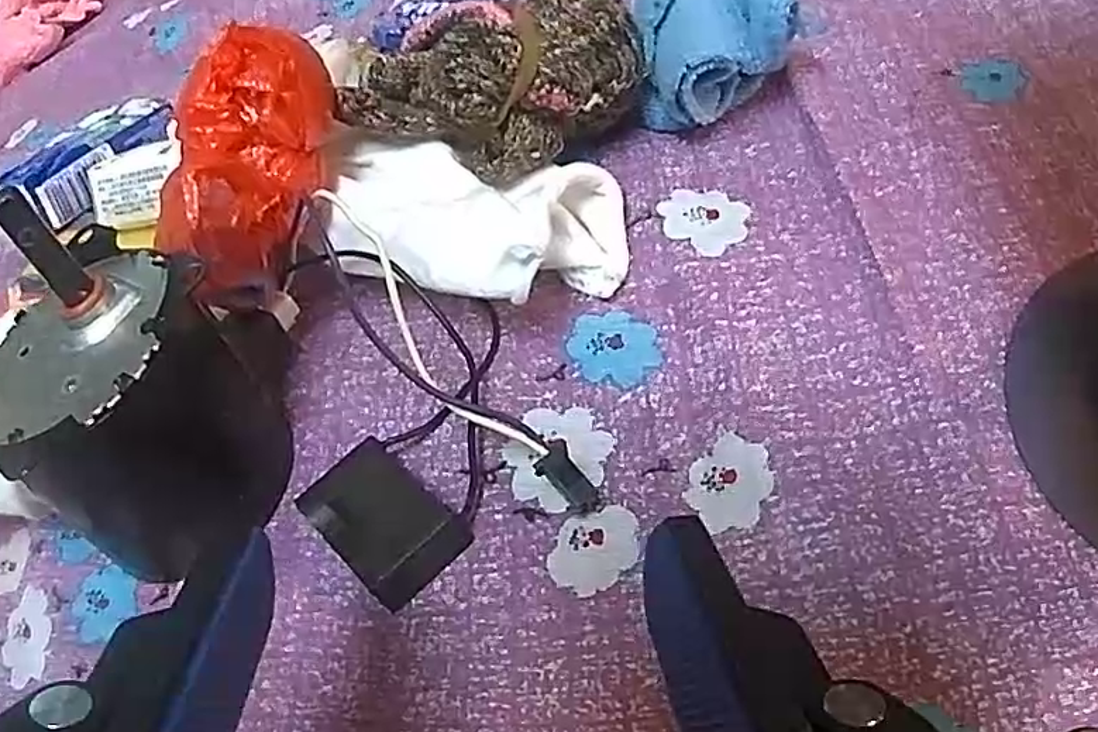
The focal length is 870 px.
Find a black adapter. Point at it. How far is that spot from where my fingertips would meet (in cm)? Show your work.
Where the fingertips would meet: at (462, 554), depth ≈ 12.9 cm
Black adapter: at (369, 504), depth ≈ 17.2 cm
Ahead = object depth - fingertip depth = 17.2 - 12.9 = 4.3 cm
Right of the fingertips ≈ -1.8 cm
Down from the fingertips ≈ 0.2 cm
Distance = √(ahead² + right² + down²) = √(4.3² + (-1.8)² + 0.2²) = 4.7 cm
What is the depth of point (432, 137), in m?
0.213
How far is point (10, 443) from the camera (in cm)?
15.6
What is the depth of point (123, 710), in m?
0.075
